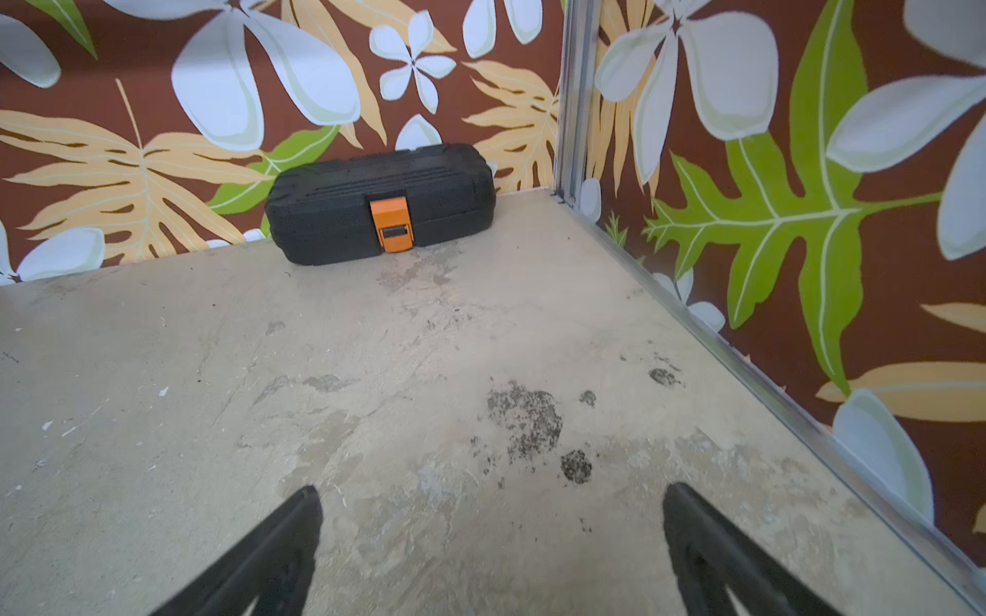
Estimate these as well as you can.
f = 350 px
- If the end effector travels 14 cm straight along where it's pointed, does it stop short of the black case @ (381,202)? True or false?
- true
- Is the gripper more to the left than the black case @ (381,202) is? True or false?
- false
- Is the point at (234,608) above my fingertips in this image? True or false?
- false
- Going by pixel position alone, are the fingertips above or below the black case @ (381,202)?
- below
